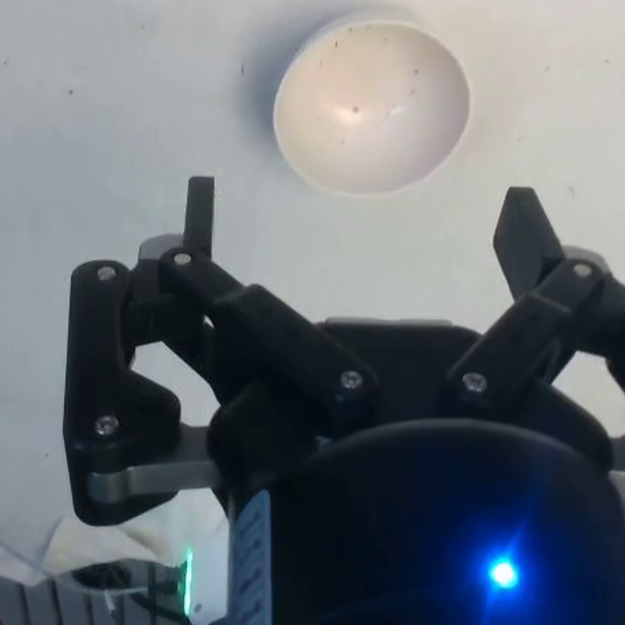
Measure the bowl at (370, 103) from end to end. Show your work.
True size ≈ 12.1 cm
Opposite edges: (274, 106), (470, 106)
Apparent size = 470 − 274 = 196 px
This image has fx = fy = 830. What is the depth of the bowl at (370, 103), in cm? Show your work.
Distance = focal length × true size / apparent size = 830 × 12.1 / 196 = 51.2 cm
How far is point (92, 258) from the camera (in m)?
0.657
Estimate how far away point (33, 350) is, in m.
0.734
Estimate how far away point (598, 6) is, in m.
0.503
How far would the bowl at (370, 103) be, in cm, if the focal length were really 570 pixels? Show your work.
Distance = focal length × true size / apparent size = 570 × 12.1 / 196 = 35.2 cm
